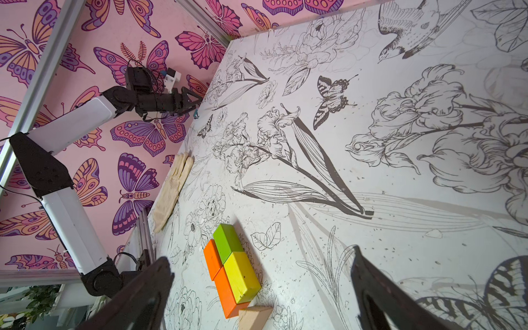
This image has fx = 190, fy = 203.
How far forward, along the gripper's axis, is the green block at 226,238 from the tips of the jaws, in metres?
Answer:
0.172 metres
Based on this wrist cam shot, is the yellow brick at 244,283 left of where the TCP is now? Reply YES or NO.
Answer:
YES
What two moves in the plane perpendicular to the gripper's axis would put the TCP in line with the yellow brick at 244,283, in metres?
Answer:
0.022 metres left / 0.178 metres down
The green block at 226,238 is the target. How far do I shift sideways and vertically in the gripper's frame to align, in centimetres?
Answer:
5.9 centimetres left / 17.0 centimetres down
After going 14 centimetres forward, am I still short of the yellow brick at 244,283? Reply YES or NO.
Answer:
NO
